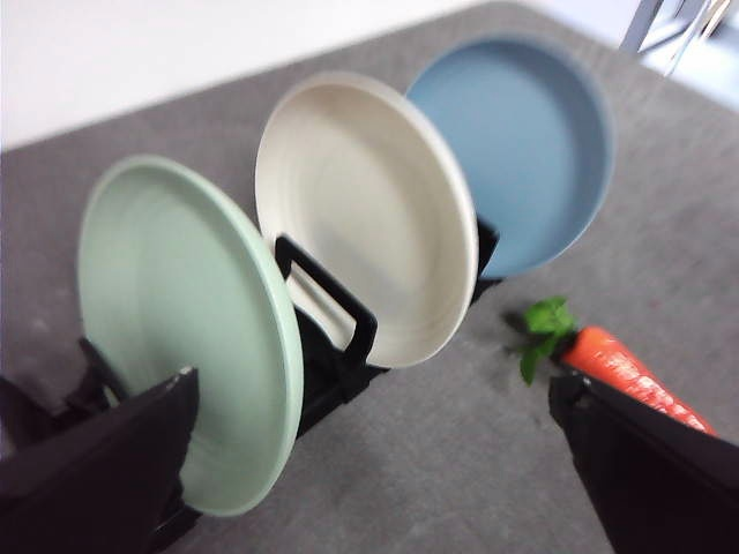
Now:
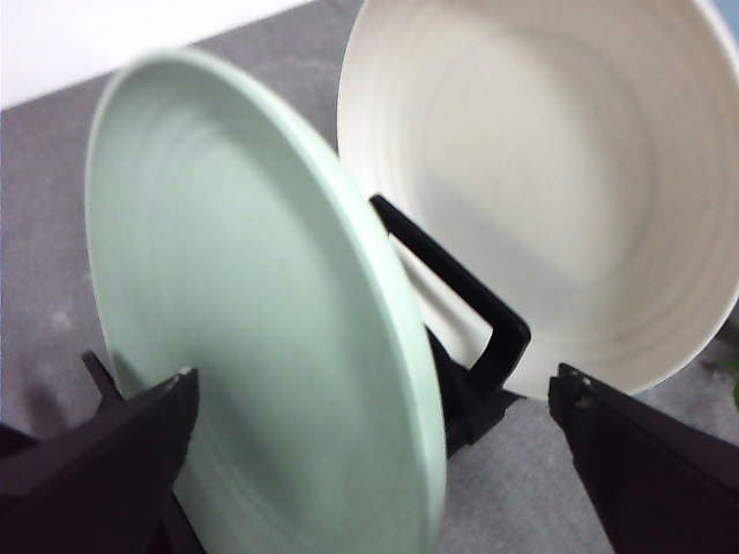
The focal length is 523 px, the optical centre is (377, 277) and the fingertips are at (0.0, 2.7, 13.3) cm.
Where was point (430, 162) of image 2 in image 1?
[319, 213]
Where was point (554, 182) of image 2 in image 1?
[391, 230]
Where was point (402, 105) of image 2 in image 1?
[299, 176]
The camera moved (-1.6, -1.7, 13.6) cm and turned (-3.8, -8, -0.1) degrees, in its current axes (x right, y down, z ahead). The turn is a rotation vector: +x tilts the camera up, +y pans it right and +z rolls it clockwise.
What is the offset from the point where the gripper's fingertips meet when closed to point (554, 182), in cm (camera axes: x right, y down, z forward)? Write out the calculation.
Same point in image 1: (391, 230)
Lens distortion: small
Corrected for the turn = (391, 230) rotated by (3.8, 8, 0.1) degrees = (465, 194)
Shift in x = 465 − 554 = -89 px
Pixels from centre = 465 − 377 = 88 px
Depth = (focal length × move right − pixels from centre × move ahead) ÷ shift = (523 × (-1.6) − 88 × 13.6) ÷ (-89) = (-836.8 − 1196.8) ÷ (-89) = -2033.6 ÷ (-89) = 22.8 cm
Right of the camera = (x − centre x) × depth ÷ focal length = (554 − 377) × 22.8 ÷ 523 = 7.7 cm
Down from the camera = (y − centre y) × depth ÷ focal length = (182 − 277) × 22.8 ÷ 523 = -4.1 cm
From the fingertips = (right, down, depth) − fingertips = (7.7, -4.1, 22.8) − (0.0, 2.7, 13.3) = (7.7, -6.8, 9.5) cm
If I closed now, would that point be between the fingertips? no
